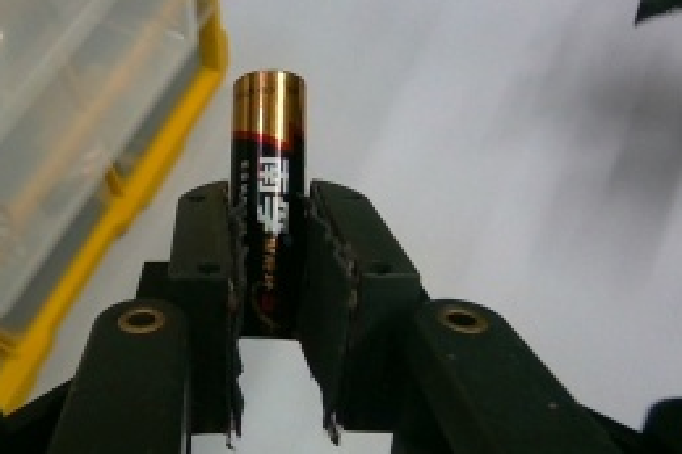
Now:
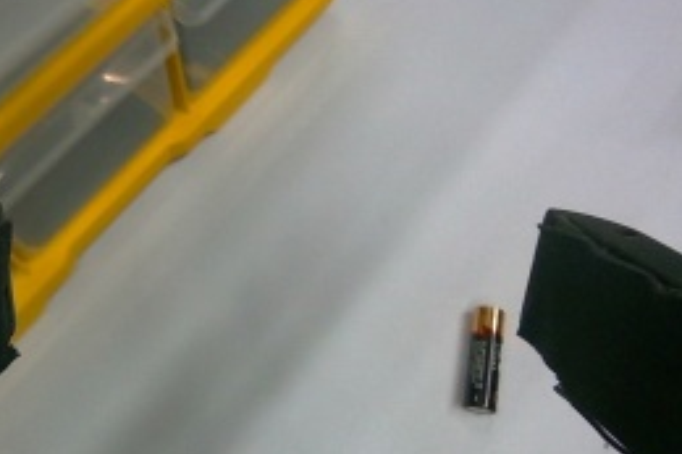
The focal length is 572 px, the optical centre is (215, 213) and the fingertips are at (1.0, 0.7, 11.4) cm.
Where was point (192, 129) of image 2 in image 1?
[131, 209]
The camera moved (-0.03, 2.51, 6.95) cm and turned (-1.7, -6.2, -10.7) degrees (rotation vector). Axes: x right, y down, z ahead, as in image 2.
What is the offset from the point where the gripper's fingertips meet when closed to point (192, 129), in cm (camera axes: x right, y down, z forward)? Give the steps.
Match in image 1: (131, 209)
Lens distortion: small
Corrected for the turn = (131, 209) rotated by (1.7, 6.2, 10.7) degrees = (197, 183)
Parallax in y = 183 − 129 = 54 px
Pixels from centre = 183 − 213 = -30 px
Depth = (focal length × move down − pixels from centre × move ahead) / parallax = (572 × 2.51 − (-30) × 6.95) / 54 = (1435.72 − (-208.5)) / 54 = 1644.22 / 54 = 30.4 cm
Right of the camera = (x − centre x) × depth / focal length = (192 − 215) × 30.4 / 572 = -1.2 cm
Down from the camera = (y − centre y) × depth / focal length = (129 − 213) × 30.4 / 572 = -4.5 cm
From the fingertips = (right, down, depth) − fingertips = (-1.2, -4.5, 30.4) − (1.0, 0.7, 11.4) = (-2.2, -5.2, 19.0) cm
Between the fingers? no
